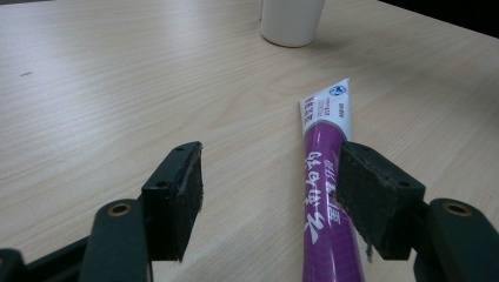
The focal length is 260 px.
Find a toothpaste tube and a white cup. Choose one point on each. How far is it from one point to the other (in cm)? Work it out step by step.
Toothpaste tube: at (331, 260), depth ≈ 10.3 cm
White cup: at (290, 15), depth ≈ 28.7 cm
Gap in the image plane ≈ 19.0 cm
Depth gap = 28.7 − 10.3 = 18.4 cm
Distance = √(gap in the image plane² + depth gap²) = √(19.0² + 18.4²) = 26.4 cm
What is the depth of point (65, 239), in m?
0.126
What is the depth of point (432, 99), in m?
0.261
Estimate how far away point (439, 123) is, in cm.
23.1
